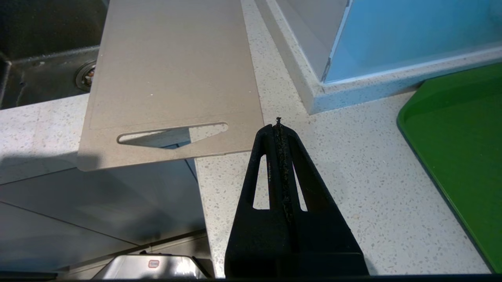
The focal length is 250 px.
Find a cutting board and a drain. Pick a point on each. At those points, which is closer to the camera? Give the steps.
Cutting board: at (175, 82), depth ≈ 39.7 cm
Drain: at (84, 75), depth ≈ 67.6 cm
Comparison: 39.7 < 67.6
Closer: cutting board
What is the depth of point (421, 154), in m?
0.325
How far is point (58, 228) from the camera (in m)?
0.557
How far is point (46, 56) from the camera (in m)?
0.697
